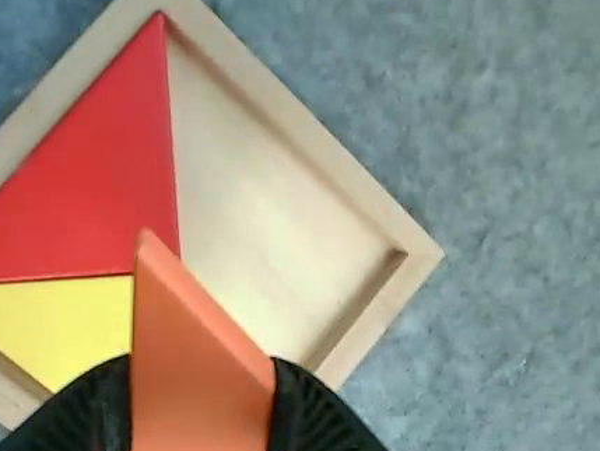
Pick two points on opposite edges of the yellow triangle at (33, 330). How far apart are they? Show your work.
Physical span ~ 2.7 cm
Edges: (30, 281), (37, 379)
Span in the image = sqrt((37 - 30)**2 + (379 - 281)**2) = 98 px
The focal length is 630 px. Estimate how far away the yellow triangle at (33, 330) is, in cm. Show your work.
Depth = focal length * physical span / span in the image = 630 * 2.7 / 98 = 17.4 cm
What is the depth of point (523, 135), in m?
0.21
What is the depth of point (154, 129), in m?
0.17
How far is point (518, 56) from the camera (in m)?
0.21
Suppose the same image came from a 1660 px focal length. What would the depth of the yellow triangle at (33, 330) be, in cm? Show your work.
Depth = focal length * physical span / span in the image = 1660 * 2.7 / 98 = 45.7 cm
